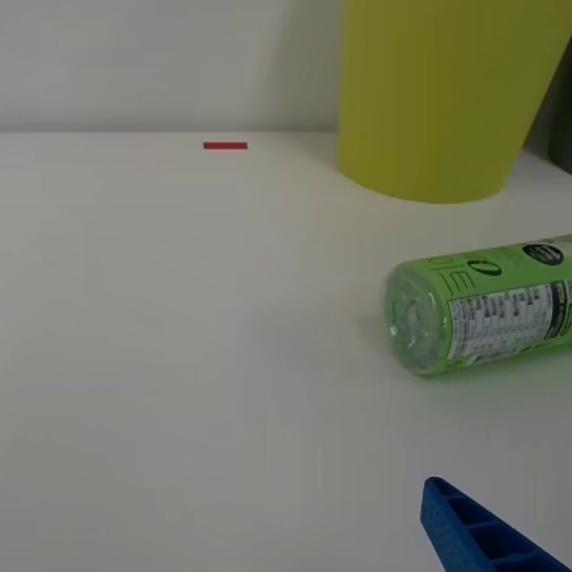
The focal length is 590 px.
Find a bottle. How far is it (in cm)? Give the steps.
Position in the image: (439, 314)
Edge pixels: (473, 252), (491, 359)
Size in the image = √((491 − 473)² + (359 − 252)²) = 109 px
Real size ≈ 5.9 cm
Depth = focal length × real size / size in the image = 590 × 5.9 / 109 = 31.9 cm
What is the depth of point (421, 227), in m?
0.477
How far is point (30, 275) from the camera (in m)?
0.417
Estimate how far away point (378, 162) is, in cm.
51.2
